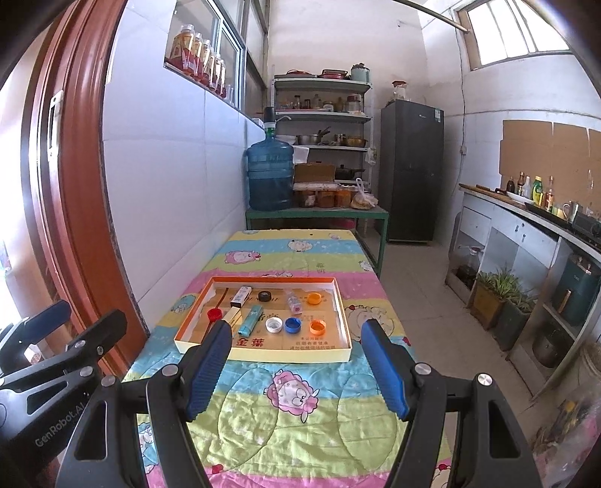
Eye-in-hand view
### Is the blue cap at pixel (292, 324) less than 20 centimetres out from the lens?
No

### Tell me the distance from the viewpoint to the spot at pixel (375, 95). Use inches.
About 78.6 inches

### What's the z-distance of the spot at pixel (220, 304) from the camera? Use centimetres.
About 48.8 centimetres

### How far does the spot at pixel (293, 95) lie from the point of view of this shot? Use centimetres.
About 205.0 centimetres

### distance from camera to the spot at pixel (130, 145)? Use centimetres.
About 30.0 centimetres

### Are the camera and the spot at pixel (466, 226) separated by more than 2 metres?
No

